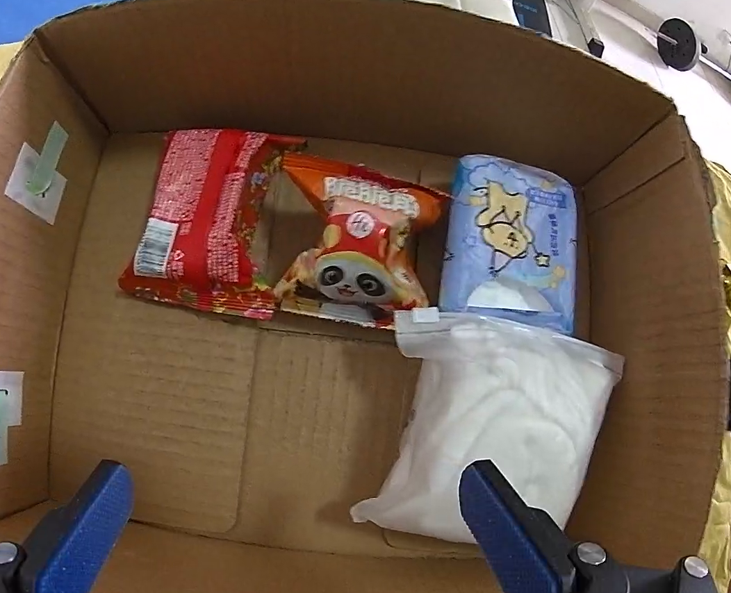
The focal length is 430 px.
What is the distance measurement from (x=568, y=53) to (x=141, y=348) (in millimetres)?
258

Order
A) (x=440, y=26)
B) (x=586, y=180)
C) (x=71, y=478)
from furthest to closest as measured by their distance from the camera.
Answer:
(x=586, y=180) > (x=71, y=478) > (x=440, y=26)

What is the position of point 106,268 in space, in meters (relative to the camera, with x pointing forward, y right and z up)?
(0.208, -0.144, 0.019)

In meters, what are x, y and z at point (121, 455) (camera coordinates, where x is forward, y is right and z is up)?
(0.187, -0.128, -0.084)

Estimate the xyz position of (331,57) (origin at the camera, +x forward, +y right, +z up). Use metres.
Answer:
(0.178, -0.011, 0.113)

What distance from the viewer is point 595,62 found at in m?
0.156

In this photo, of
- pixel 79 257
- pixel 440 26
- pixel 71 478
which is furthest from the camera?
pixel 79 257

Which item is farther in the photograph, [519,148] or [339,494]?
[519,148]

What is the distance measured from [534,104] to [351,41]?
96 millimetres

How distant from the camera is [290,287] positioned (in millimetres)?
196

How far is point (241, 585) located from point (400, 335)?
0.129 metres

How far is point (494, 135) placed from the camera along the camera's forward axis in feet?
0.732

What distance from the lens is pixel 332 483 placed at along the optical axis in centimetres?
20.1

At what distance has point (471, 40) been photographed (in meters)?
0.161

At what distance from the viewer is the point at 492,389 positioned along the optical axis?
0.562 ft

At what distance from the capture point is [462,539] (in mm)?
163

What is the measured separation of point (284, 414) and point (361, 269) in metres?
0.084

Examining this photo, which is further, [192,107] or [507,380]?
[192,107]

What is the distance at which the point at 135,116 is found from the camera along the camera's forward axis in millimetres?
210

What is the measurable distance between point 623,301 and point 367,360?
150mm

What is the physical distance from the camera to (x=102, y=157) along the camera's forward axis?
0.220m

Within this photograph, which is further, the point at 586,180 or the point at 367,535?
the point at 586,180

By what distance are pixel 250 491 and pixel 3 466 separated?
13.2 centimetres
